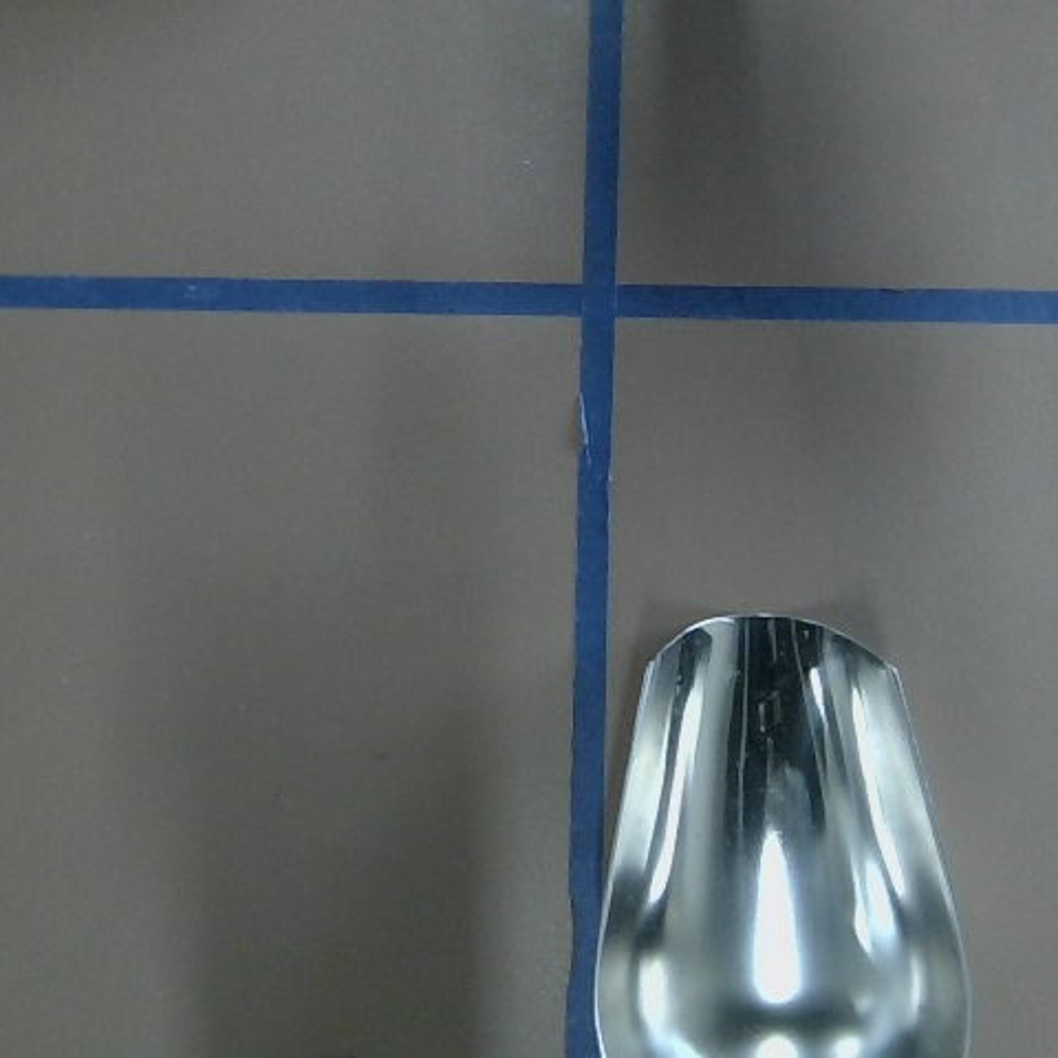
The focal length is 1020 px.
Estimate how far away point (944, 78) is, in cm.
31.0
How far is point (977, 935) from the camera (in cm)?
30.5
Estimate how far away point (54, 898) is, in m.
0.307
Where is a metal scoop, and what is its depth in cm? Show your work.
Pixel: (783, 880)
Edge pixels: (613, 836), (935, 836)
Size in pixels = 935 - 613 = 322 px
Actual size ~ 9.2 cm
Depth = focal length * actual size / size in pixels = 1020 * 9.2 / 322 = 29.1 cm
